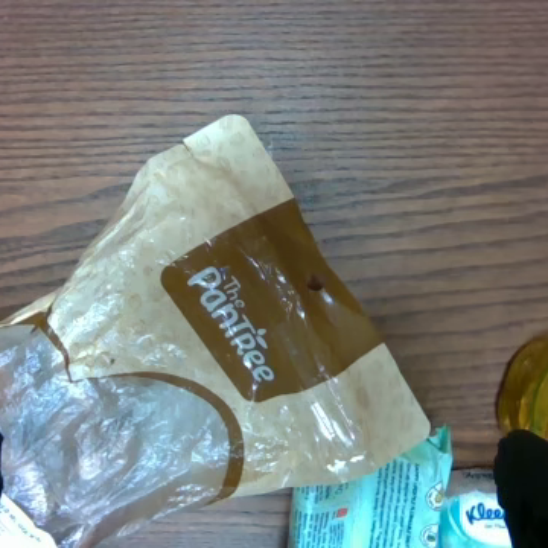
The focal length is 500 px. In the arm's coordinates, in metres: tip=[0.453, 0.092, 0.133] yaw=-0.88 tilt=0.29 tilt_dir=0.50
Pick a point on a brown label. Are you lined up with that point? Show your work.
Brown label: pixel (262, 299)
Going straight down, the gripper lands at: (246, 324)
Gap right in the picture ≈ 0.006 m
Gap up in the picture ≈ 0.011 m
Picture right, in the arm's axes = (cos(yaw), sin(yaw)) = (cos(-0.88), sin(-0.88)) = (0.637, -0.771)
Picture up, in the arm's axes = (-sin(yaw), cos(yaw)) = (0.771, 0.637)
Move = gap right * picture right + gap up * picture up = 0.006 * (0.637, -0.771) + 0.011 * (0.771, 0.637) = (0.012, 0.002) m
New position = tip + move = (0.453, 0.092) + (0.012, 0.002) = (0.465, 0.094) m
Distance to move = sqrt(0.012^2 + 0.002^2) = 0.012 m
Lined up (within 0.02 m)? 0.012 < 0.02, so yes
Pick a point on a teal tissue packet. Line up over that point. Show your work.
Teal tissue packet: pixel (372, 512)
Going straight down, the gripper lands at: (246, 324)
Gap right in the picture ≈ 0.055 m
Gap up in the picture ≈ -0.089 m
Picture right, in the arm's axes = (cos(yaw), sin(yaw)) = (cos(-0.88), sin(-0.88)) = (0.637, -0.771)
Picture up, in the arm's axes = (-sin(yaw), cos(yaw)) = (0.771, 0.637)
Move = gap right * picture right + gap up * picture up = 0.055 * (0.637, -0.771) + (-0.089) * (0.771, 0.637) = (-0.034, -0.099) m
New position = tip + move = (0.453, 0.092) + (-0.034, -0.099) = (0.419, -0.007) m
Distance to move = sqrt((-0.034)^2 + (-0.099)^2) = 0.105 m
Lined up to begin with (within 0.02 m)? 0.105 >= 0.02, so no
